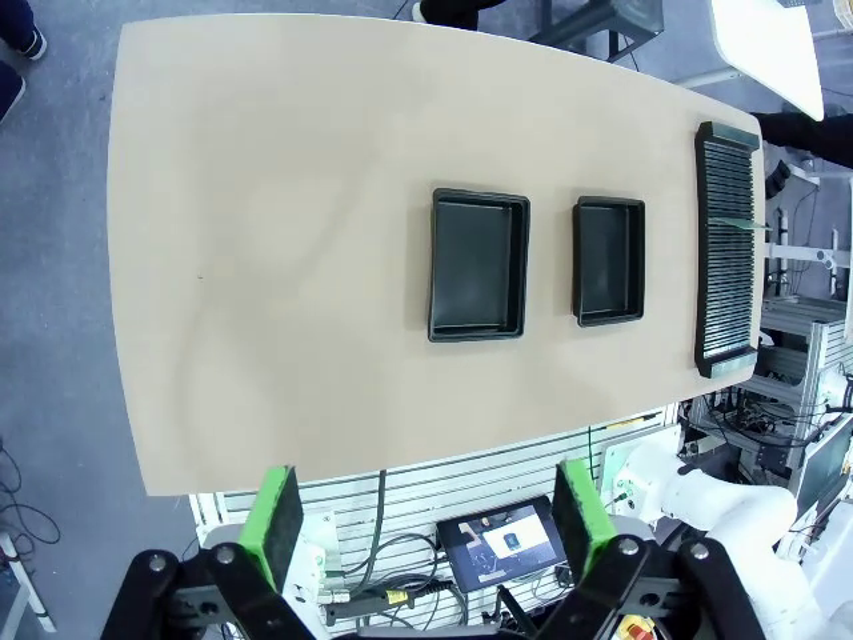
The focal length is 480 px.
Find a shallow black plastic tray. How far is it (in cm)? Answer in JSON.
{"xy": [481, 230], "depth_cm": 62.7}
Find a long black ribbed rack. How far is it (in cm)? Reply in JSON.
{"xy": [724, 147], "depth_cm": 75.1}
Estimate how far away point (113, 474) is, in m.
1.283
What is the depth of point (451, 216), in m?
0.607
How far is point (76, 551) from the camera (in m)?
1.259
